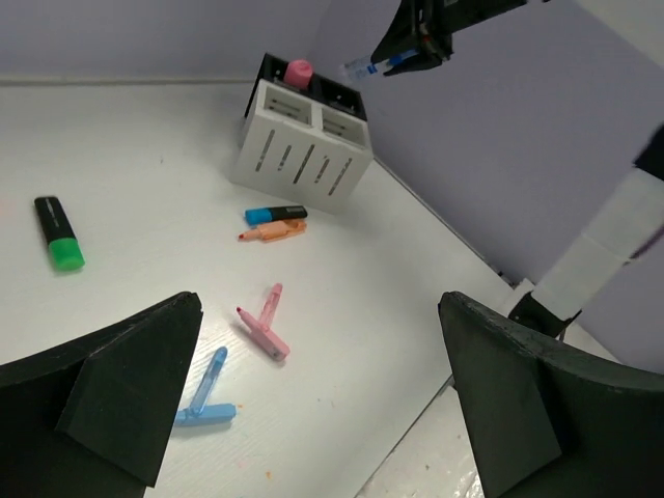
Prompt: Estimate the camera's range to the surface at x=458, y=213. Report lengths in centimeters.
Response: 87.5 centimeters

Prompt: So how far away from us is the surface at x=255, y=168 in this picture? Report lengths in centimeters.
Response: 61.5 centimeters

Prompt: Need to know if the surface at x=610, y=320 is further from the camera than the surface at x=250, y=163. Yes or no?
Response: yes

Prompt: Compare the surface at x=309, y=482 with the surface at x=244, y=201: which one is closer to the camera?
Response: the surface at x=309, y=482

